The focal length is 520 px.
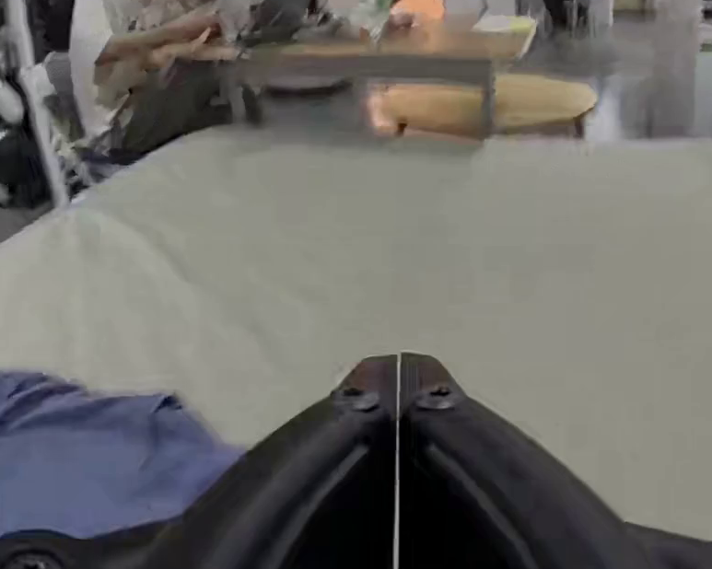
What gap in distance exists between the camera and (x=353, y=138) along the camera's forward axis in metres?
0.992

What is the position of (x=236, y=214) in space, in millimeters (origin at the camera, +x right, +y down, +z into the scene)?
(-171, -94, 735)

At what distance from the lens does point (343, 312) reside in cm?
52.8

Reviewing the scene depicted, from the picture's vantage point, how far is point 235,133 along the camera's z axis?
1079mm

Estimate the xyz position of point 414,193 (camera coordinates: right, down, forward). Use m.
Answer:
(0.085, -0.131, 0.757)

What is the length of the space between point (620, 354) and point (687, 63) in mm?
1050

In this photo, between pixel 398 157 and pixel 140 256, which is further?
pixel 398 157

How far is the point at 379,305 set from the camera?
533 millimetres

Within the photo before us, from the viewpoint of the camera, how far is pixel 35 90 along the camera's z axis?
703 millimetres

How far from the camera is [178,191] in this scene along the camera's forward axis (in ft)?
2.692

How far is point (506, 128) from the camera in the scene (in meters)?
1.391

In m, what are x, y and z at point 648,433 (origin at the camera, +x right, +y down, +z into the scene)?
(0.212, 0.125, 0.354)

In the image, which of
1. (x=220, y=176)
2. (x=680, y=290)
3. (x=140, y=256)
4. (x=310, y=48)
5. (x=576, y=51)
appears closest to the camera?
(x=680, y=290)

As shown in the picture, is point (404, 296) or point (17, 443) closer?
point (17, 443)

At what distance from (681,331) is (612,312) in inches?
2.79

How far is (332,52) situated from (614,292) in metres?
0.803

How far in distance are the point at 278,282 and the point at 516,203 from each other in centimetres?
34.5

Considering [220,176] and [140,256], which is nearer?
[140,256]

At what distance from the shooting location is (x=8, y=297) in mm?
569

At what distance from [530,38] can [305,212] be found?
68.9cm

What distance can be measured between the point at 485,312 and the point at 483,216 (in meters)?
0.211

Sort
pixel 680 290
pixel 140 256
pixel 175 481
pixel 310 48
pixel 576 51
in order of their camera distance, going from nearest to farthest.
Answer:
pixel 175 481 → pixel 680 290 → pixel 140 256 → pixel 310 48 → pixel 576 51

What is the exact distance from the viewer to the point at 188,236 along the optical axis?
2.254ft
